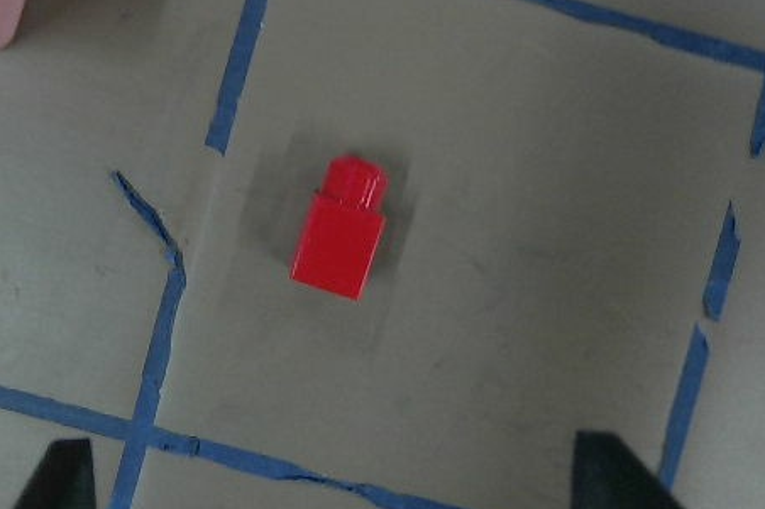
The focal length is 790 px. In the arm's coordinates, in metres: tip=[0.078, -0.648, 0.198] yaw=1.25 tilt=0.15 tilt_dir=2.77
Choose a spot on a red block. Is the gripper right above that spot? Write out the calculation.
Red block: pixel (339, 230)
Going straight down, the gripper lands at: (296, 312)
Error right in the image: about 0.017 m
Error up in the image: about 0.038 m
Image right, in the arm's axes = (cos(yaw), sin(yaw)) = (cos(1.25), sin(1.25)) = (0.315, 0.949)
Image up, in the arm's axes = (-sin(yaw), cos(yaw)) = (-0.949, 0.315)
Move = error right * image right + error up * image up = 0.017 * (0.315, 0.949) + 0.038 * (-0.949, 0.315) = (-0.031, 0.028) m
Goal = tip + move = (0.078, -0.648) + (-0.031, 0.028) = (0.047, -0.620) m
Distance to move = sqrt((-0.031)^2 + 0.028^2) = 0.042 m
Lined up (within 0.02 m)? 0.042 >= 0.02, so no
